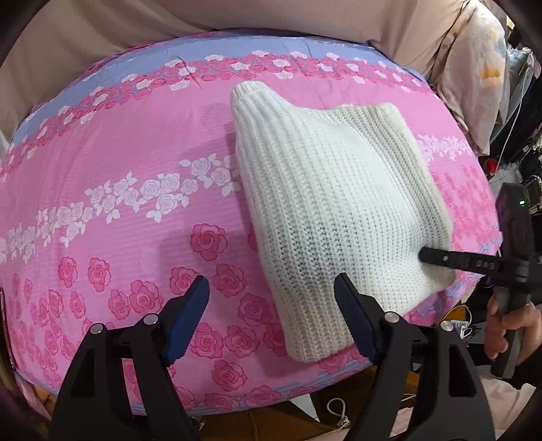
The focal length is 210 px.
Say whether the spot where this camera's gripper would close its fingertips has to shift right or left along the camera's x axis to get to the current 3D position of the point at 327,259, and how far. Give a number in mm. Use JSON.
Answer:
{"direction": "right", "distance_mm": 41}

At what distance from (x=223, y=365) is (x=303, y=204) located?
16.0cm

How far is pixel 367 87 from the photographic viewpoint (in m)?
0.353

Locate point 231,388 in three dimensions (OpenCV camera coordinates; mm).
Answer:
(-37, 155, 146)

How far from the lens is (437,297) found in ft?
0.682

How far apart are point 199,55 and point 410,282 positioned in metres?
0.536

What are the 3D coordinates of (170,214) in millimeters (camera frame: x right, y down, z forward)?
(-106, -9, 201)

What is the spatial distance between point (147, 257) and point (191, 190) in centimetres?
8.6

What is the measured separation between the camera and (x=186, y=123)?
0.248 metres

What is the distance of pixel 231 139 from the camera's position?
245 millimetres

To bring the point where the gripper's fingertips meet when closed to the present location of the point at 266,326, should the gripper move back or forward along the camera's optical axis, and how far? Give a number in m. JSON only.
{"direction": "forward", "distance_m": 0.043}

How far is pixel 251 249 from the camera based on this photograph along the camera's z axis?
0.651 ft

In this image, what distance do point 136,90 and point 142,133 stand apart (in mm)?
143

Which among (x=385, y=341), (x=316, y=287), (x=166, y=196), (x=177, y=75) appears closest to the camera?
(x=385, y=341)

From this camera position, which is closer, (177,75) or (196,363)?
(196,363)

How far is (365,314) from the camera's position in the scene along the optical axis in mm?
77

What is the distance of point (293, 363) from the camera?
0.163m

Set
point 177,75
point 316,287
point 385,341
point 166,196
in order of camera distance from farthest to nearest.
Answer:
point 177,75, point 166,196, point 316,287, point 385,341

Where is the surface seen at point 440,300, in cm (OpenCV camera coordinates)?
(24.1, 11.1, 20.7)

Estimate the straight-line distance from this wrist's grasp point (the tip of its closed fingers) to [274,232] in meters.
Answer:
0.037

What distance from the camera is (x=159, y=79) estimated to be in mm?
283

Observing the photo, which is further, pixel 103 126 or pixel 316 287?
pixel 103 126

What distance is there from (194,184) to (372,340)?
0.702 feet

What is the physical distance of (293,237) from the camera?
150mm

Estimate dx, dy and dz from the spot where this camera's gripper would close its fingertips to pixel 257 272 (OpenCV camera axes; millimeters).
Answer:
(-12, 12, 61)

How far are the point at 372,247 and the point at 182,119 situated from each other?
0.926 feet

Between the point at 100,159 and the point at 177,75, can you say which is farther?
the point at 177,75
